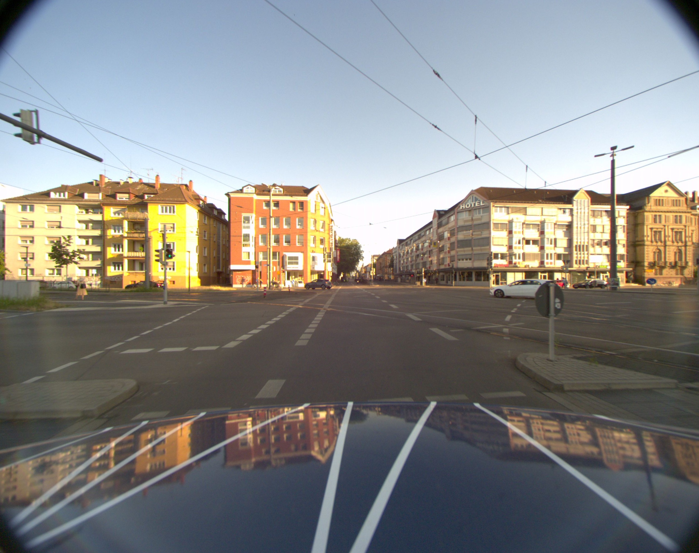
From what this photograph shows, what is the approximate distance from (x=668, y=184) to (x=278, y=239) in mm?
83468

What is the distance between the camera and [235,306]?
1360cm

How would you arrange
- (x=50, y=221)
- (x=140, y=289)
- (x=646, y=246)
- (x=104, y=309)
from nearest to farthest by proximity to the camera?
(x=104, y=309) → (x=140, y=289) → (x=50, y=221) → (x=646, y=246)

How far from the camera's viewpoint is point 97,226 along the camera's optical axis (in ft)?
147

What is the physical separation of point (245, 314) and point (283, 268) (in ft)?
117

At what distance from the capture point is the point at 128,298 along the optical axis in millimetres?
19088

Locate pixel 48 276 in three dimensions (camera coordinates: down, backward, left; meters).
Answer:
(-0.41, -42.94, 52.88)

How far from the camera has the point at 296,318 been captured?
992 cm

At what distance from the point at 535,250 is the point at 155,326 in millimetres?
59903

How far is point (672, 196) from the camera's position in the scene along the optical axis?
51848 mm

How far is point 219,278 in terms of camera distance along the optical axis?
5622 cm

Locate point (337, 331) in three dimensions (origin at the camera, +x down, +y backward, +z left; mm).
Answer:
(1613, -7629, 406)

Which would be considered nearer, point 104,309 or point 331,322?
point 331,322

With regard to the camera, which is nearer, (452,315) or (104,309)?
(452,315)

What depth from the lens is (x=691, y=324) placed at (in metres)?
8.65

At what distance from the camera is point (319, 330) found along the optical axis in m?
7.72

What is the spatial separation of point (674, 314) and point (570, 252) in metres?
49.7

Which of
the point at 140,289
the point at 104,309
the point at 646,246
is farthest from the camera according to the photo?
the point at 646,246

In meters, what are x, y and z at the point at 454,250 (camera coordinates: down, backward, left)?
(-6.35, -54.58, -23.01)

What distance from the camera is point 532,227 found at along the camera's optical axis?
4896 centimetres

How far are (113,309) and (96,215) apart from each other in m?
46.8

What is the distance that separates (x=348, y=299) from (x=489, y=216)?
42.6 meters

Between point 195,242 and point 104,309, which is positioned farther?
point 195,242
